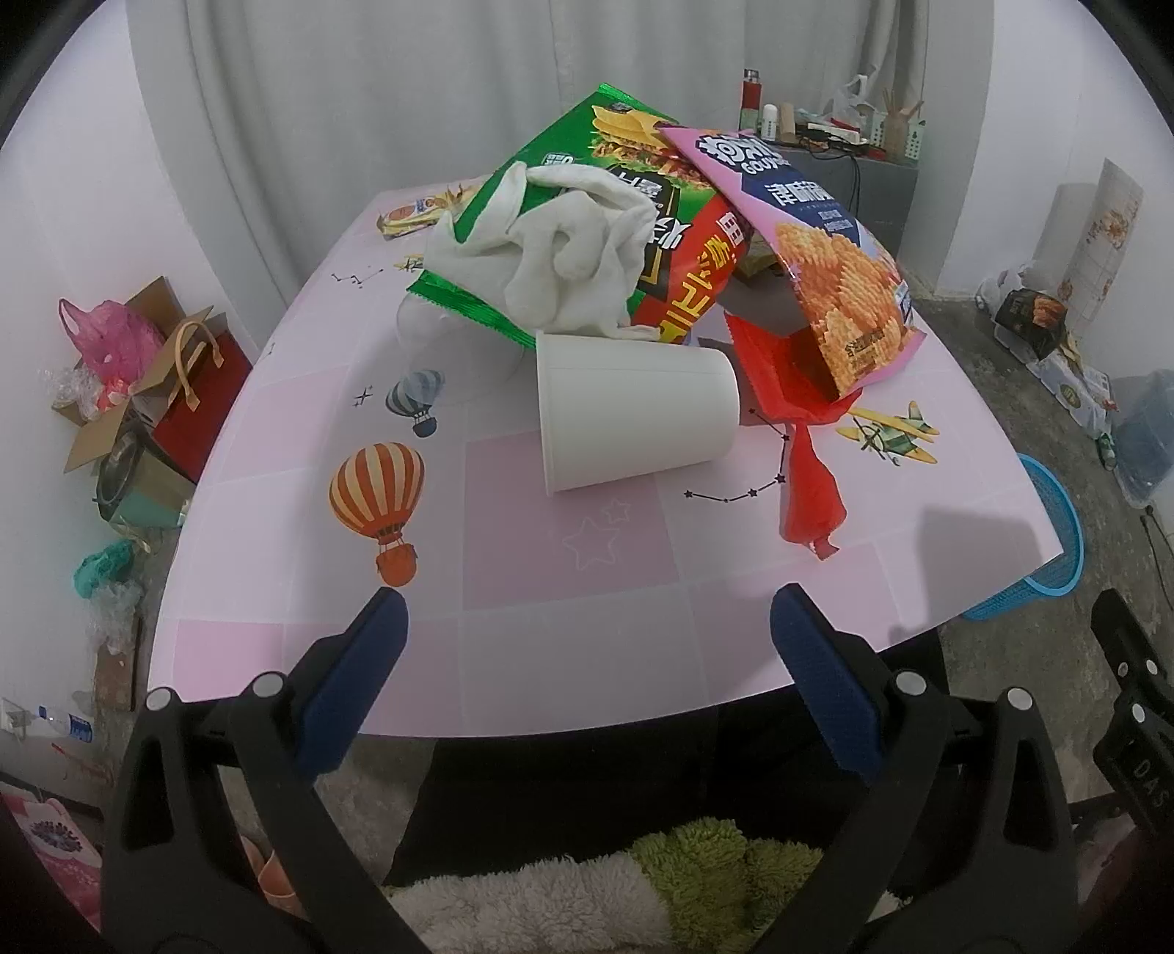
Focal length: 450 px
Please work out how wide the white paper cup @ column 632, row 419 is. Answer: Just about 6.3 cm.
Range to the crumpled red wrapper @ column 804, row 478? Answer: The camera is 21.7 cm from the crumpled red wrapper @ column 804, row 478.
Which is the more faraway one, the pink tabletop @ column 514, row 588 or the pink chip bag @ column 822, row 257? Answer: The pink chip bag is further.
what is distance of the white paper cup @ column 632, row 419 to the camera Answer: The depth is 19.2 cm.
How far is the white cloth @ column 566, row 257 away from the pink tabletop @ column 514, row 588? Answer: Straight line: 15.6 cm.
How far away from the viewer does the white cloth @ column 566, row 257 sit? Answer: 19.9 cm.
